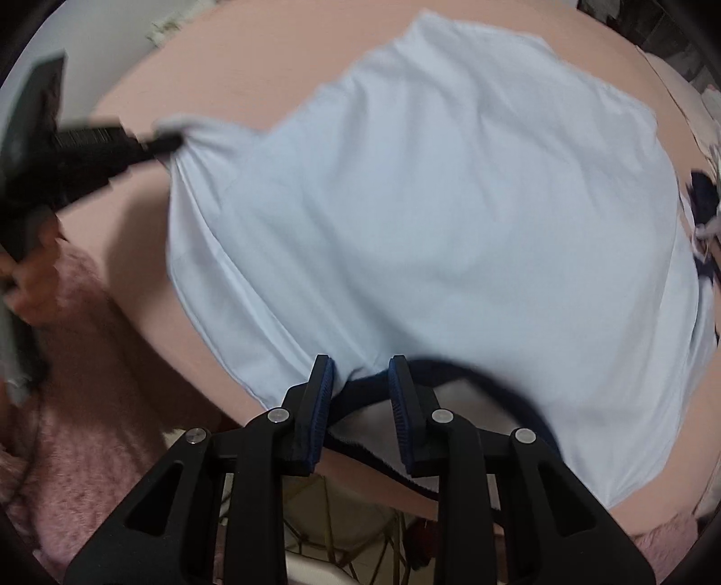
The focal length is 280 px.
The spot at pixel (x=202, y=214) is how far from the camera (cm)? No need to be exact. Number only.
14

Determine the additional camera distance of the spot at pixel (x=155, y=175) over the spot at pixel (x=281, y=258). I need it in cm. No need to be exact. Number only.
4

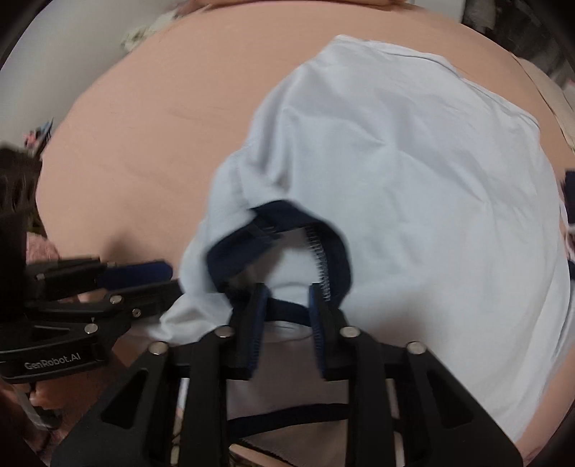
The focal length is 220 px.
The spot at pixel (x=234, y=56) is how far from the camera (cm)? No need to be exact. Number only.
19

